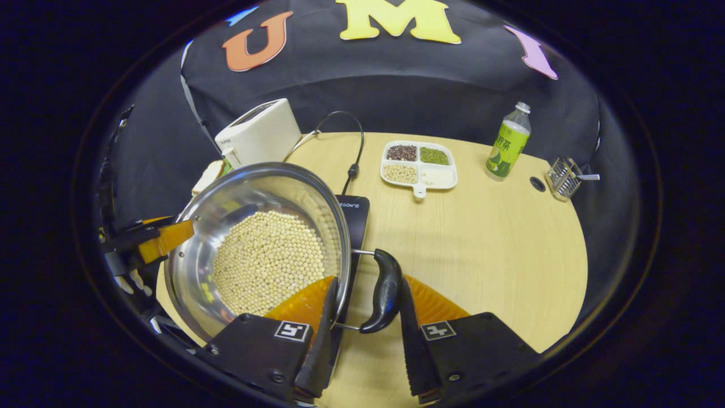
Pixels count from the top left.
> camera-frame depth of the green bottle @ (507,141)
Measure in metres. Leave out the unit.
0.251
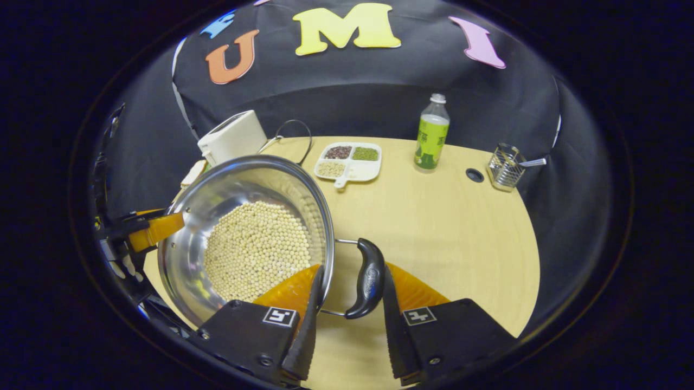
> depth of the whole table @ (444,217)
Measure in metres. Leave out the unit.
0.310
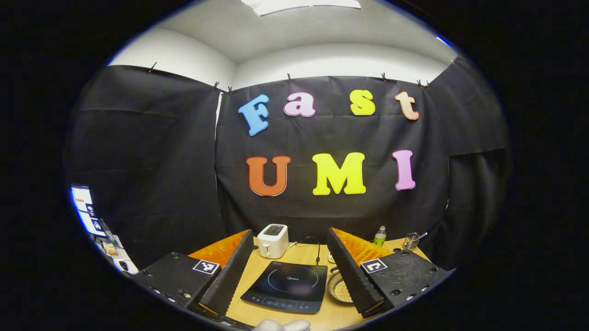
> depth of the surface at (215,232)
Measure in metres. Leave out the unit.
0.864
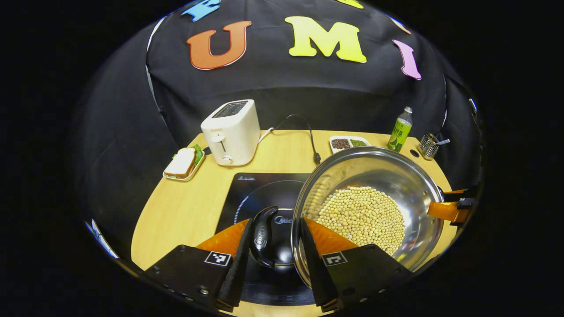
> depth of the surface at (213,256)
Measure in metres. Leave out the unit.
0.060
